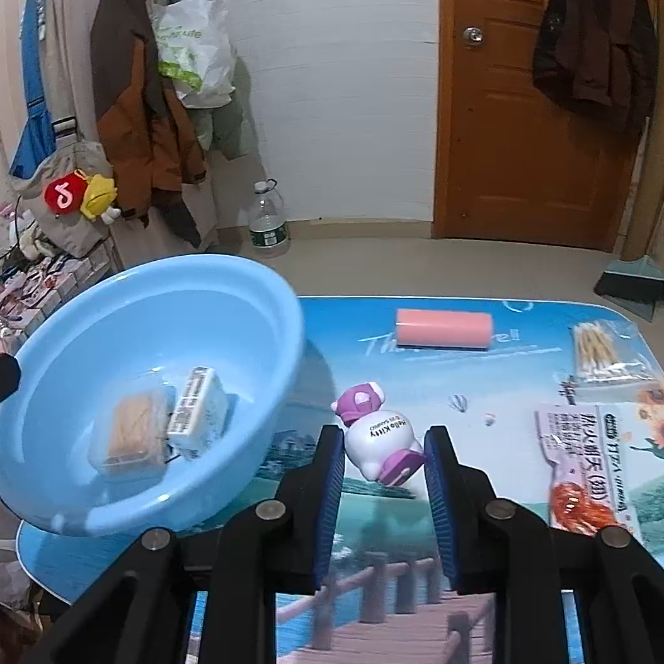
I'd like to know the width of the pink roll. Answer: 0.035 meters
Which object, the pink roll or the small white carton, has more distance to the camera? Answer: the pink roll
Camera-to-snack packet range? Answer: 0.243 meters
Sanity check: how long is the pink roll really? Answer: 0.088 meters
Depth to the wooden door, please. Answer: 1.207 meters
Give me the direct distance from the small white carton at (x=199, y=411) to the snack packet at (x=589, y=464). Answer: 0.279 meters
